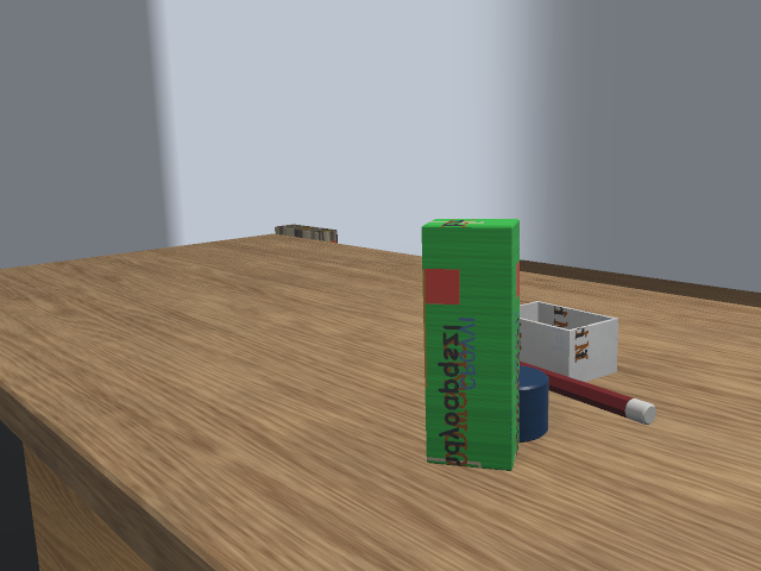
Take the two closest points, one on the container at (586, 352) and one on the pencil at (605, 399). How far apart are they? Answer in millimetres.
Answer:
5 mm
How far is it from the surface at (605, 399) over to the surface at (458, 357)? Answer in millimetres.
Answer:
110 mm
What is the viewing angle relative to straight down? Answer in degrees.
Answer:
79°
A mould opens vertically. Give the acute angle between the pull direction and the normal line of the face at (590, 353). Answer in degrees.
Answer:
90°
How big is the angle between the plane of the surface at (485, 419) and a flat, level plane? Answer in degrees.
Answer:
90°
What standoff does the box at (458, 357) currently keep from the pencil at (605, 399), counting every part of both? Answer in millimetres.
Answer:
66 mm
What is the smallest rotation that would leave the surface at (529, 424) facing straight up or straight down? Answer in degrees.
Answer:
90°
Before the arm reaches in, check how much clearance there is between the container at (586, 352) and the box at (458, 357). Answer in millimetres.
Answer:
96 mm
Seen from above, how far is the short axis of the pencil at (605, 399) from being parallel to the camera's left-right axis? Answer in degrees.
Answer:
33°
